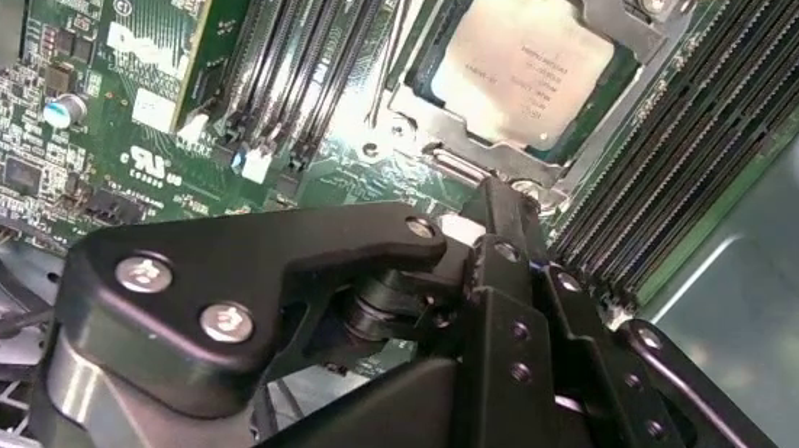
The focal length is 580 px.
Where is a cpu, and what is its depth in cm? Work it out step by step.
Pixel: (530, 76)
Edge pixels: (455, 29), (585, 103)
Size in the image = √((585 − 455)² + (103 − 29)²) = 150 px
Actual size ≈ 4.5 cm
Depth = focal length × actual size ÷ size in the image = 580 × 4.5 ÷ 150 = 17.4 cm
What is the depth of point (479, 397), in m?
0.07
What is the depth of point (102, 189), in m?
0.20
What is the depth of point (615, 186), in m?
0.20
